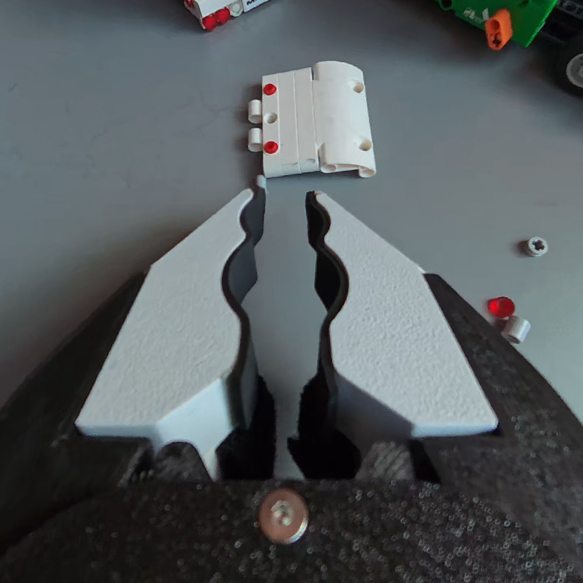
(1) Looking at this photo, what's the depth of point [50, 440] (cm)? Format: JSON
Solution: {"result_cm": 6.5}
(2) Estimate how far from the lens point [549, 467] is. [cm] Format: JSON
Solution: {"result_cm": 6.2}
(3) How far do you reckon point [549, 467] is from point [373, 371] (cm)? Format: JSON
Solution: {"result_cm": 2.8}
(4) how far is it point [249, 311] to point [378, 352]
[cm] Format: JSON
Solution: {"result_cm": 9.0}
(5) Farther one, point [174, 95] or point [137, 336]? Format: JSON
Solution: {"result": "point [174, 95]"}
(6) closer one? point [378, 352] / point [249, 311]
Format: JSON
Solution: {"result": "point [378, 352]"}
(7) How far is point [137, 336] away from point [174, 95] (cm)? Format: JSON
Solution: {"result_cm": 15.4}
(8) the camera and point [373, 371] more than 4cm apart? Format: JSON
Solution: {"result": true}
